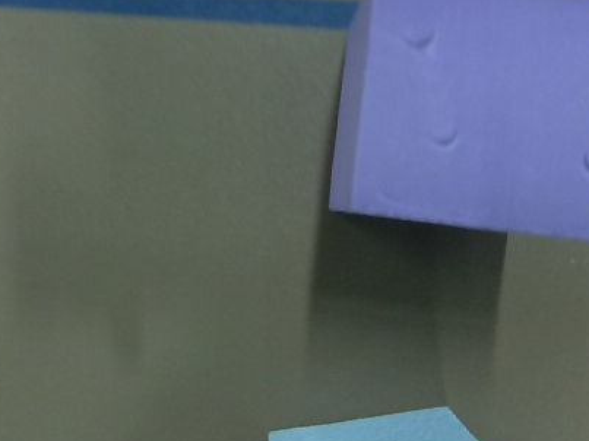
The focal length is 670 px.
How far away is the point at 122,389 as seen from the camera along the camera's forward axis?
0.221m

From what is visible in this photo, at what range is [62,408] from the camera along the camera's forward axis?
0.722ft

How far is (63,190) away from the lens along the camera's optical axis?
0.218 meters

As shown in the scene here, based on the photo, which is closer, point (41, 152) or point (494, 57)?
point (494, 57)

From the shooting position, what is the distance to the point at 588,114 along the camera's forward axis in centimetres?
16.5

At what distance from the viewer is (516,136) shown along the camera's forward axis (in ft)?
0.541

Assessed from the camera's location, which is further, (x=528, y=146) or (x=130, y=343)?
(x=130, y=343)

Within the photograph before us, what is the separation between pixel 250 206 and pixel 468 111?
0.083 metres

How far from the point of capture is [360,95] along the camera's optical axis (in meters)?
0.167

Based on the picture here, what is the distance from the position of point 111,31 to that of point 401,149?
111mm

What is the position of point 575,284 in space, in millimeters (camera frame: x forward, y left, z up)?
(227, -92, -21)

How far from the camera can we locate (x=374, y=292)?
0.735 ft

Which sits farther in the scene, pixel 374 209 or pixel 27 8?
pixel 27 8

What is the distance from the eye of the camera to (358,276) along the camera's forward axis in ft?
0.733

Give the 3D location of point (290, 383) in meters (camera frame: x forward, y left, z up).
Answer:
(0.224, 0.002, -0.053)

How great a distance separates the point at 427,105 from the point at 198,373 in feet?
0.381

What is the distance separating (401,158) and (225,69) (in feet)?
0.268

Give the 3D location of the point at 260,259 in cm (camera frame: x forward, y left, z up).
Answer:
(22.2, 1.1, -1.3)

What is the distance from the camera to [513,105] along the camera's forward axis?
0.165 meters

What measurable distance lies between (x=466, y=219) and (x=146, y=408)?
122 millimetres

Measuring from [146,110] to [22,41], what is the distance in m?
0.047
